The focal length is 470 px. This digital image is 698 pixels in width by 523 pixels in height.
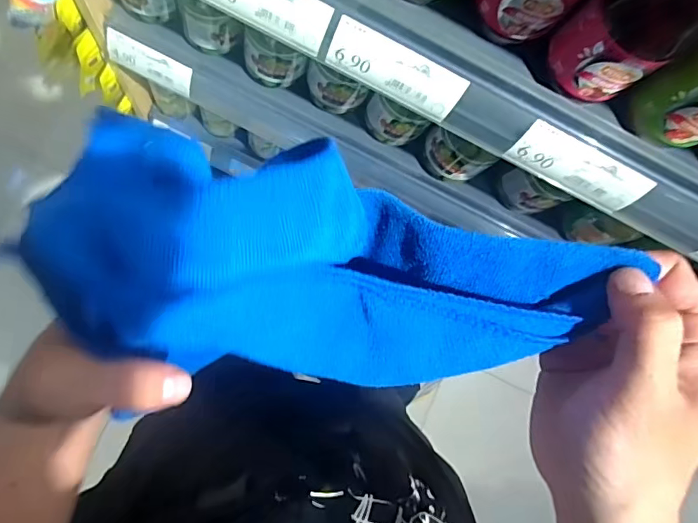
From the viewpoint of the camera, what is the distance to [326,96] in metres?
0.482

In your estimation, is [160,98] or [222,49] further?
[160,98]

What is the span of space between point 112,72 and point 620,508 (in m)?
0.661

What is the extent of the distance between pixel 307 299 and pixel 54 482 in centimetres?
17.9

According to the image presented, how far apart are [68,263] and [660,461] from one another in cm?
23.5

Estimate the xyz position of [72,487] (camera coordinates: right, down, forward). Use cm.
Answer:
(-15.9, 13.1, 26.0)

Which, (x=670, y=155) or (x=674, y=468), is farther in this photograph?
(x=670, y=155)

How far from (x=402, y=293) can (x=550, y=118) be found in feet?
0.683

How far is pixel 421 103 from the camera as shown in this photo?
14.05 inches

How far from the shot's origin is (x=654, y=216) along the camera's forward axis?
1.256ft

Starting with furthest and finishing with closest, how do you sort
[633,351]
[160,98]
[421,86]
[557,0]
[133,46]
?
[160,98] > [133,46] > [421,86] > [557,0] > [633,351]

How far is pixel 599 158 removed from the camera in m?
0.355

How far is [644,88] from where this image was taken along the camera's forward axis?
337 millimetres

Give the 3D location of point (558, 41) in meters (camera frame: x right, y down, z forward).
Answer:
(0.134, -0.143, 0.321)

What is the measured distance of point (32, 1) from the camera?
41.7cm

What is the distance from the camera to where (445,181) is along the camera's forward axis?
1.740ft

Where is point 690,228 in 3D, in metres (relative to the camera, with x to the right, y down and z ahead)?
(0.256, -0.025, 0.383)

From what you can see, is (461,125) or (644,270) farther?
(461,125)

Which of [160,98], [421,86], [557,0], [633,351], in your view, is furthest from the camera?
[160,98]

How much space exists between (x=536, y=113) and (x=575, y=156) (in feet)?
0.150

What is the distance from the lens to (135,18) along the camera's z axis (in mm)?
474

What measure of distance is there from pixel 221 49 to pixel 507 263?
409 mm

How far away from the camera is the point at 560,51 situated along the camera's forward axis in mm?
318
